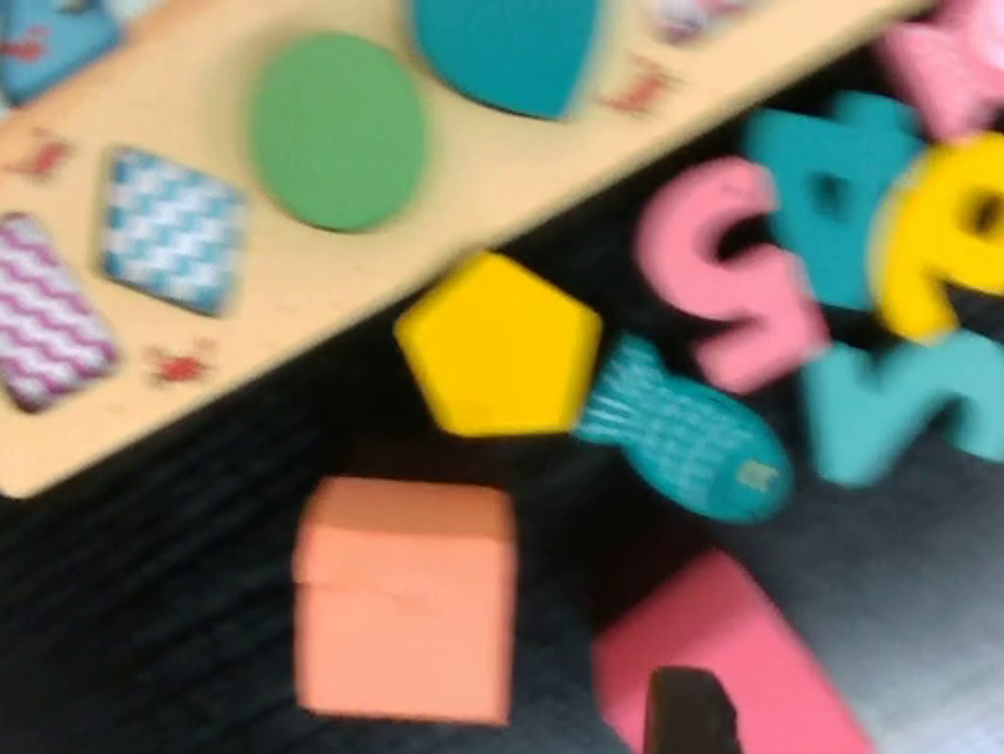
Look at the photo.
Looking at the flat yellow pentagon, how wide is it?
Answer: 3.9 centimeters.
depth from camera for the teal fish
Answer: 23.1 centimeters.
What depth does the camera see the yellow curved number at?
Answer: 22.7 centimeters.
